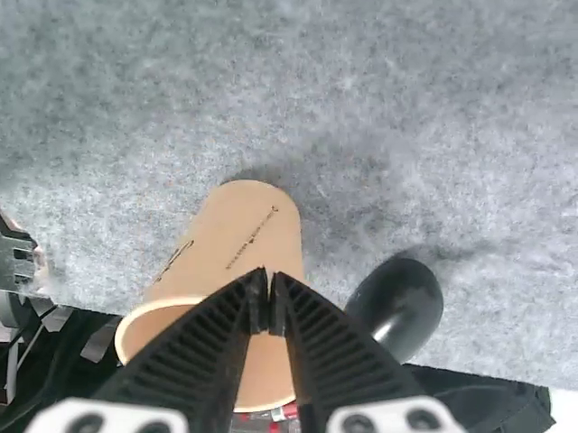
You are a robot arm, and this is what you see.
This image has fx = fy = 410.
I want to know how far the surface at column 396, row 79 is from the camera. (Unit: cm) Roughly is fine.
20
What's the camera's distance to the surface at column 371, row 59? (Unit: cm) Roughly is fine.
19
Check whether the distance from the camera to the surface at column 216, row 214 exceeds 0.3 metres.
no
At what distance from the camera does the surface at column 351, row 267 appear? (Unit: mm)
248
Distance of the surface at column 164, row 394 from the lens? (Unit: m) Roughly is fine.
0.08
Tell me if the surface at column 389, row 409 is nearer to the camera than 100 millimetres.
yes
